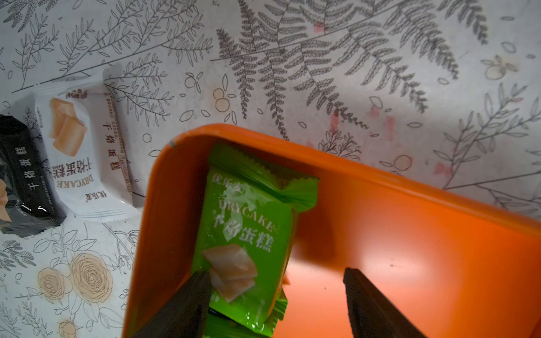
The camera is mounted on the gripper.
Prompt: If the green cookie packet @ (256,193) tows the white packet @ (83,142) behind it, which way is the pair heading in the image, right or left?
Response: right

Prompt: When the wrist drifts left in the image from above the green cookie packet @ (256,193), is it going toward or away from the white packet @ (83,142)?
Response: toward

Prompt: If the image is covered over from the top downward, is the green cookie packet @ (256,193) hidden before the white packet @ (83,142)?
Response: no

